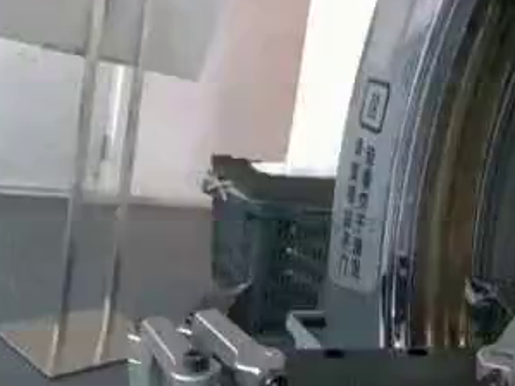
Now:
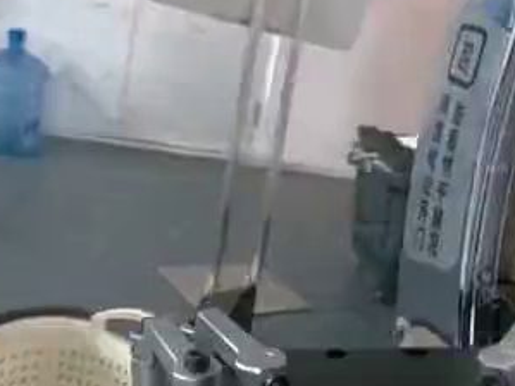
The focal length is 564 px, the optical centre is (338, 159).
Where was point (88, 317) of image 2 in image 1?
out of view
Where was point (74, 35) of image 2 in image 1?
out of view
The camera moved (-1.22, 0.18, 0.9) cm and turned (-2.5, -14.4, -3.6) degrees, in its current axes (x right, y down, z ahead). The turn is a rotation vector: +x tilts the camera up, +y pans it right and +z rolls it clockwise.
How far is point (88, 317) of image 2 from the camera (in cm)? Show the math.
Match in image 1: out of view, so can't triangulate
Estimated depth ≈ 69.5 cm
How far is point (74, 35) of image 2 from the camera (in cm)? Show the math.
Match in image 1: out of view, so can't triangulate
Estimated depth ≈ 299.9 cm
